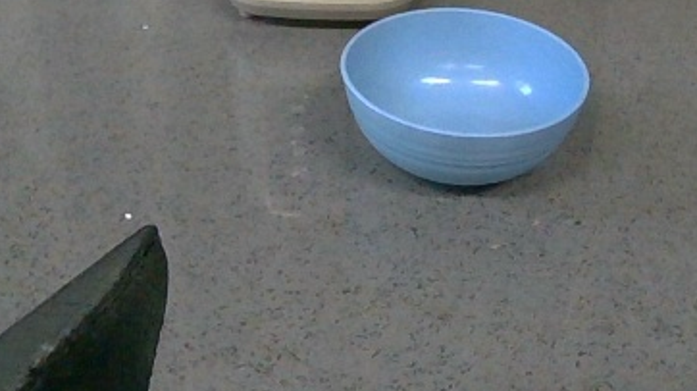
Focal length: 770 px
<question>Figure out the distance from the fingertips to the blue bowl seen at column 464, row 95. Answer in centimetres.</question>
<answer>37.4 centimeters</answer>
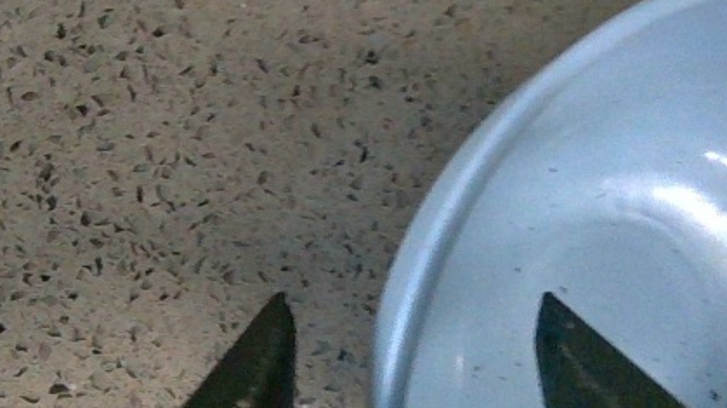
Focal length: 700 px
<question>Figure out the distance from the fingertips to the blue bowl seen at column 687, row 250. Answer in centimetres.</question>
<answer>7.8 centimeters</answer>
